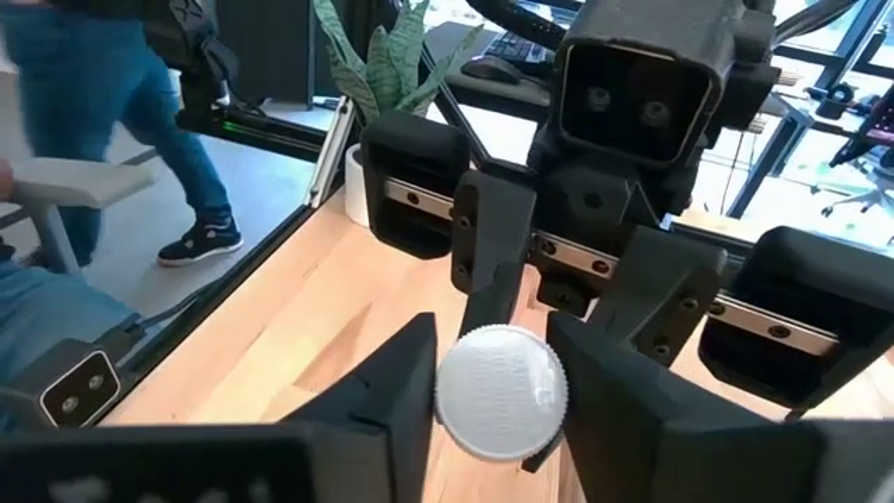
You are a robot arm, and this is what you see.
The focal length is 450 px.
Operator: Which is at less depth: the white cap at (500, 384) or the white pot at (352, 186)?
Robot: white cap
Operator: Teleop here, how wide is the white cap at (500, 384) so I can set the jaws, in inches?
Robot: 1.0
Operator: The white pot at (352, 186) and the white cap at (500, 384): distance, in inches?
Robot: 19.0
